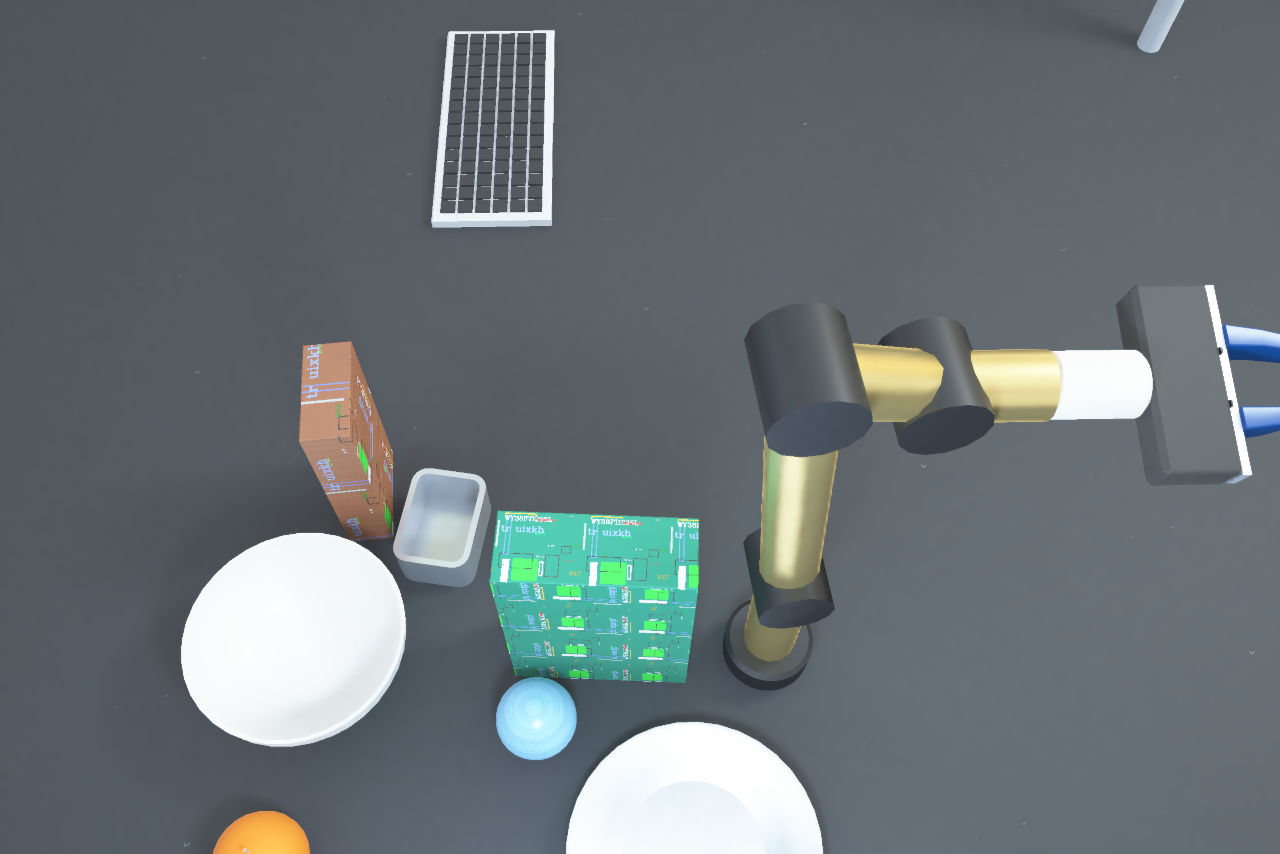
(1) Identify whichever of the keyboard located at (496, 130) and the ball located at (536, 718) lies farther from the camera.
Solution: keyboard
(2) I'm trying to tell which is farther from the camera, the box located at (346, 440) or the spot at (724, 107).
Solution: spot at (724, 107)
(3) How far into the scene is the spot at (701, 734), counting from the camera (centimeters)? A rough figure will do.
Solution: 94
